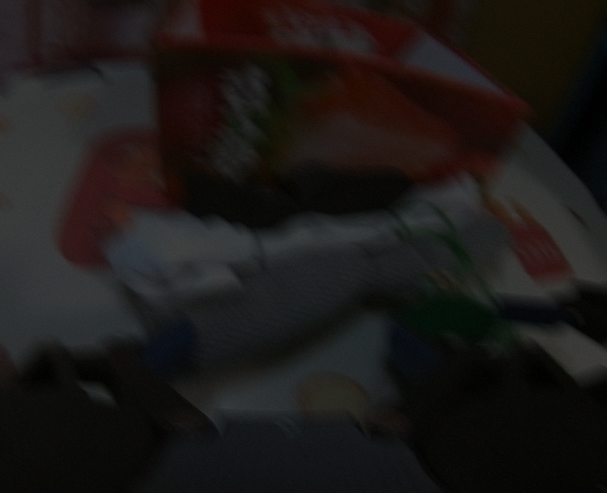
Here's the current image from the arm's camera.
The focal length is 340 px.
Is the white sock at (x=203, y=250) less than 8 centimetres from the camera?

no

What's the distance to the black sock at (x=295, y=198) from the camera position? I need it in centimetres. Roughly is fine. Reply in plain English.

The black sock at (x=295, y=198) appears at a camera distance of 24 centimetres.

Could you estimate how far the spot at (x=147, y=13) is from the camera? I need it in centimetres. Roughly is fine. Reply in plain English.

The z-distance from the camera to the spot at (x=147, y=13) is 50 centimetres.

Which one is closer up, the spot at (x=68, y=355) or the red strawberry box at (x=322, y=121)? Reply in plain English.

Of the spot at (x=68, y=355) and the red strawberry box at (x=322, y=121), the camera is closer to the spot at (x=68, y=355).

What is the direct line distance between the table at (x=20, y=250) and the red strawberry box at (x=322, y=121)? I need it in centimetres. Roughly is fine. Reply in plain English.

Measured point to point, the table at (x=20, y=250) and the red strawberry box at (x=322, y=121) are 24 centimetres apart.

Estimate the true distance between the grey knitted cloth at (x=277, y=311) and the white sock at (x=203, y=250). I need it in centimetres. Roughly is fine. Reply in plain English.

Taking depth into account, the grey knitted cloth at (x=277, y=311) and the white sock at (x=203, y=250) are 5 centimetres apart.

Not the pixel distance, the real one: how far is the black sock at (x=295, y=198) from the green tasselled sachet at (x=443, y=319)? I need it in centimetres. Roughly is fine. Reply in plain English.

distance from the black sock at (x=295, y=198) to the green tasselled sachet at (x=443, y=319) is roughly 13 centimetres

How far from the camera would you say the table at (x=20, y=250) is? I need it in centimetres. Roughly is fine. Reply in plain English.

Relative to the camera, the table at (x=20, y=250) sits at a depth of 19 centimetres.

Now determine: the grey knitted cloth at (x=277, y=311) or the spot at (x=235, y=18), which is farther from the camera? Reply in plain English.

As for the grey knitted cloth at (x=277, y=311) and the spot at (x=235, y=18), the farther away is the spot at (x=235, y=18).

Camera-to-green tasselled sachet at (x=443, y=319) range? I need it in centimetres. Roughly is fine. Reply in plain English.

From the lens, the green tasselled sachet at (x=443, y=319) is about 17 centimetres away.

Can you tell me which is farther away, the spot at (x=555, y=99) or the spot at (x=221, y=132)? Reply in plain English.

Between the spot at (x=555, y=99) and the spot at (x=221, y=132), the one lying at greater depth is the spot at (x=555, y=99).

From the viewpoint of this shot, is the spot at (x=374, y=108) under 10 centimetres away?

no

